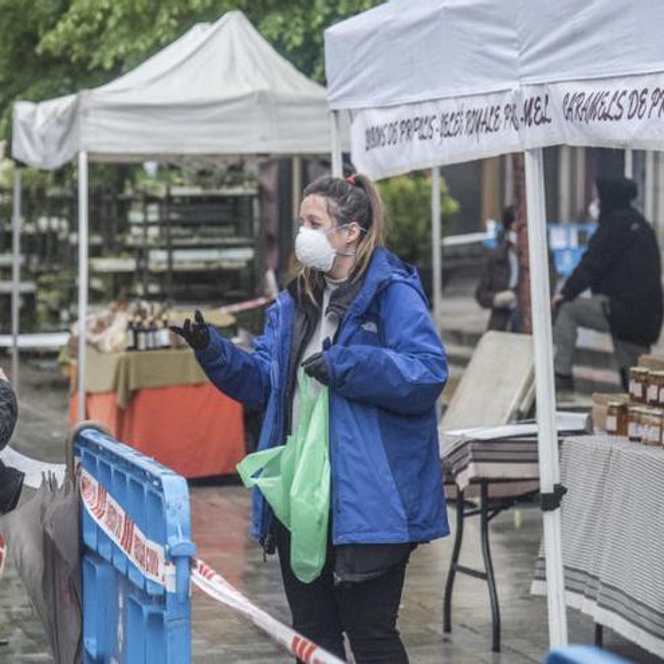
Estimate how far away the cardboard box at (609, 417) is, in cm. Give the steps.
Edges: (609, 393), (610, 435)
Actual size ≈ 17.2 cm
Apparent size = √((610 − 609)² + (435 − 393)²) = 42 px
Focal length ≈ 1870 px
Depth = focal length × actual size ÷ apparent size = 1870 × 17.2 ÷ 42 = 765.8 cm
